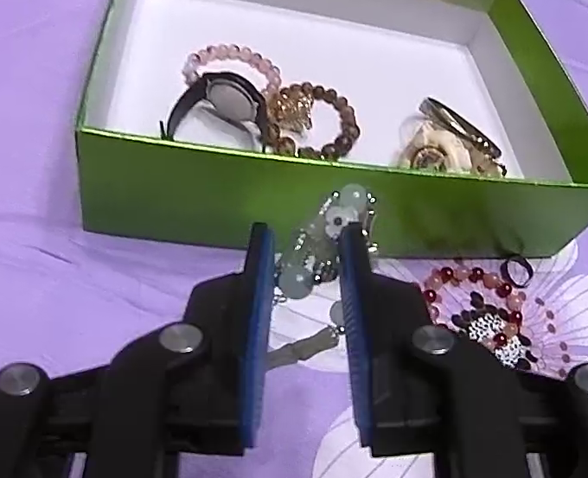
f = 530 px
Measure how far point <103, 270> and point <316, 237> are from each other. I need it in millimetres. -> 134 millimetres
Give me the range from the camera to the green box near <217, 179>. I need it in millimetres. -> 205 millimetres
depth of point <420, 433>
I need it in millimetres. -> 75 millimetres
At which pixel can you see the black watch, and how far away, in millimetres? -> <217, 102>, 284 millimetres
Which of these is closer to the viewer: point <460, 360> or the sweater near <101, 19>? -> not in the image
